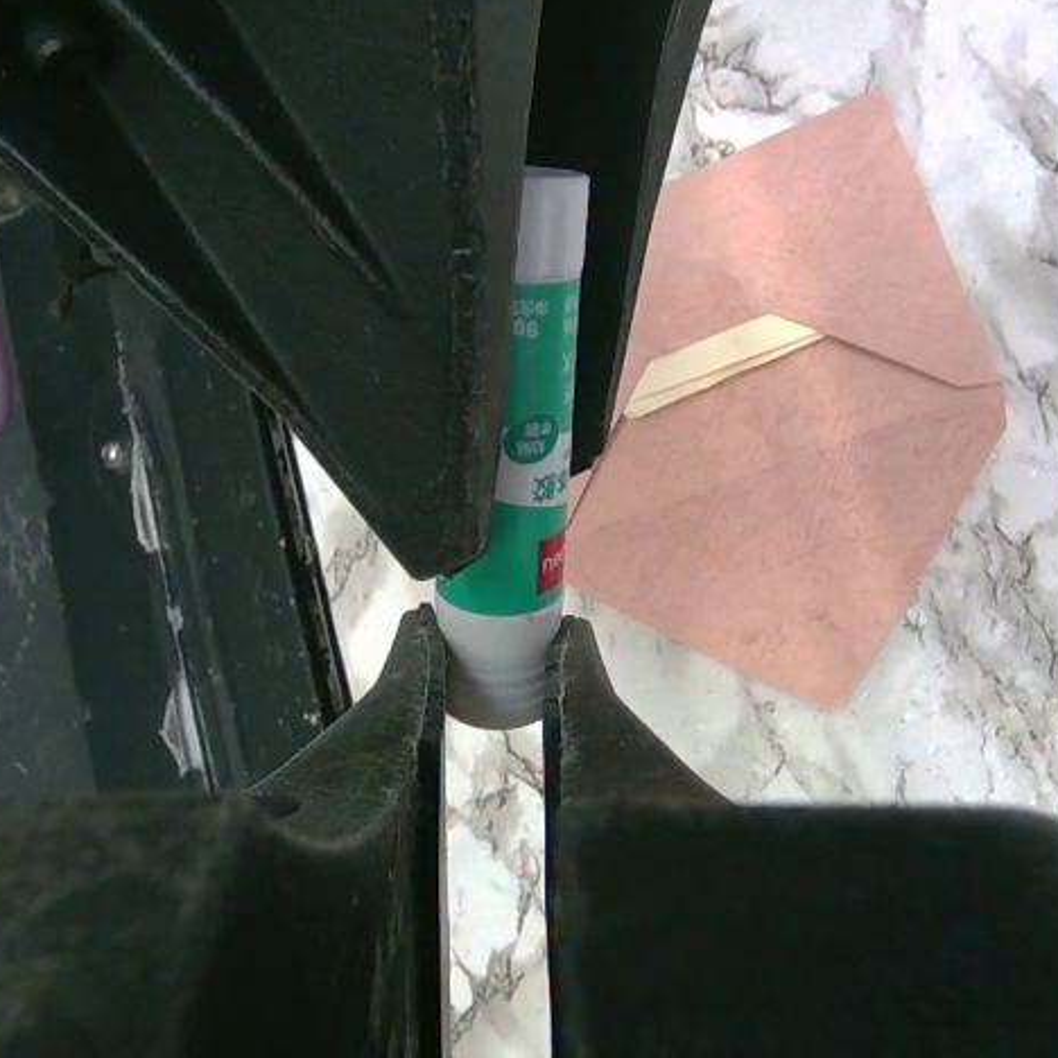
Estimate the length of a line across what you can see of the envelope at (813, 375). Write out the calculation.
Physical span ≈ 19.3 cm
Opposite edges: (727, 664), (891, 116)
Apparent span = √((891 − 727)² + (664 − 116)²) = 572 px
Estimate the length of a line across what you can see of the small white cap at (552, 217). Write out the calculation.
Physical span ≈ 1.3 cm
Opposite edges: (549, 281), (556, 170)
Apparent span = √((556 − 549)² + (281 − 170)²) = 111 px
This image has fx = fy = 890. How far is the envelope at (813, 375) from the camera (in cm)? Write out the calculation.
Distance from the camera = focal length × physical span ÷ apparent span = 890 × 19.3 ÷ 572 = 30.0 cm
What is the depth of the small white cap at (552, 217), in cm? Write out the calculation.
Distance from the camera = focal length × physical span ÷ apparent span = 890 × 1.3 ÷ 111 = 10.4 cm
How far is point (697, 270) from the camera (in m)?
0.316
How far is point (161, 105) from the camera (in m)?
0.092
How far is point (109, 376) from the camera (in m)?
0.406
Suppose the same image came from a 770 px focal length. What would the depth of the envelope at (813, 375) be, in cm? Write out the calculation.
Distance from the camera = focal length × physical span ÷ apparent span = 770 × 19.3 ÷ 572 = 26.0 cm
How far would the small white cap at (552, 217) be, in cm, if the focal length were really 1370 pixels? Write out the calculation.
Distance from the camera = focal length × physical span ÷ apparent span = 1370 × 1.3 ÷ 111 = 16.0 cm
